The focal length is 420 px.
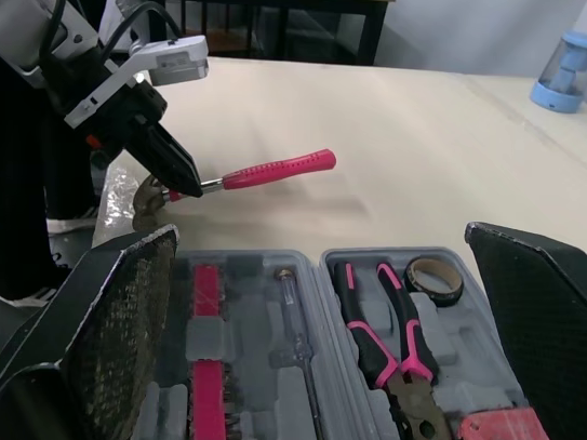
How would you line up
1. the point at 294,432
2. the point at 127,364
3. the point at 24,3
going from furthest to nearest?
the point at 24,3 → the point at 294,432 → the point at 127,364

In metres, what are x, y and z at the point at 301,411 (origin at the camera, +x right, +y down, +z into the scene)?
(0.004, 0.104, 0.231)

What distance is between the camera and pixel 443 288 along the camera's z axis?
0.323 metres

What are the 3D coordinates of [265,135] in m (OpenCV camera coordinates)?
(-0.034, -0.101, 0.502)

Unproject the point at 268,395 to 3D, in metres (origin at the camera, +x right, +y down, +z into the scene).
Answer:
(-0.014, 0.097, 0.236)

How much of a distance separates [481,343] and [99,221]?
1.003 ft

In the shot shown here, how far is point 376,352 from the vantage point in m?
0.261

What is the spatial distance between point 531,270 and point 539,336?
0.038 feet

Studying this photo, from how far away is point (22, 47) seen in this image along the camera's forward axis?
0.943 ft

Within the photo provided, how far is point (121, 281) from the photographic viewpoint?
0.226 feet

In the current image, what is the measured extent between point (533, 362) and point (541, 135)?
67.2cm

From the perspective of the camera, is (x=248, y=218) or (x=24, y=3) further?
(x=248, y=218)

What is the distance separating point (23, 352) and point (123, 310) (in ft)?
0.053

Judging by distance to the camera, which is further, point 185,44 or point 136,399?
point 185,44

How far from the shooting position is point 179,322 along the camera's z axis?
0.868 feet

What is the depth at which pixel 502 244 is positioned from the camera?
0.087 m

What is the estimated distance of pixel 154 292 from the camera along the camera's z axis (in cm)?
8.3

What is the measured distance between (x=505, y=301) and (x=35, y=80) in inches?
13.26

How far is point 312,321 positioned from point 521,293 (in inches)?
8.03

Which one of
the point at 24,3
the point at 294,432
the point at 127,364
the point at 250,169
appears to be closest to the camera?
the point at 127,364

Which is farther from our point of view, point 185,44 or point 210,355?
point 185,44

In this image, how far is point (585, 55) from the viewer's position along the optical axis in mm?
648

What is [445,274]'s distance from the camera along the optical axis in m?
0.330
